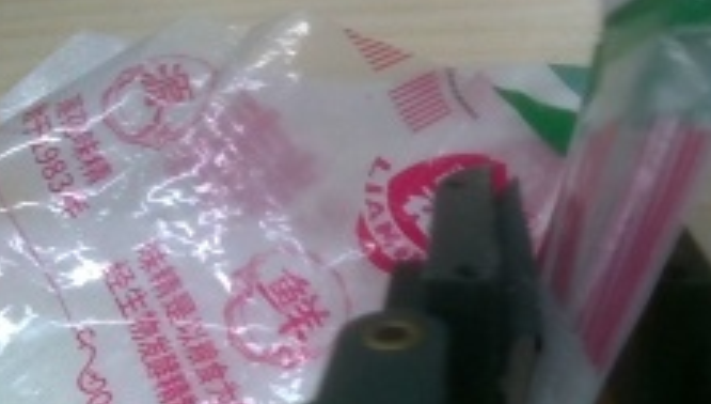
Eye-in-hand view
closer to camera: the spot at (395, 107) or the spot at (382, 219)? Tell me briefly.
The spot at (382, 219) sits closer.
the depth at the spot at (658, 190)? Tell me briefly.
It's 7.1 centimetres away.
Verify: the spot at (690, 395) has smaller depth from the camera than the spot at (222, 376). (Y/N)
Y
Tell which is farther away: the spot at (142, 161) or the spot at (494, 386). Tell me briefly.
The spot at (142, 161) is further.
Distance between the spot at (658, 190) and the spot at (395, 107) please
Tell me briefly.
Around 9.2 centimetres, point to point.
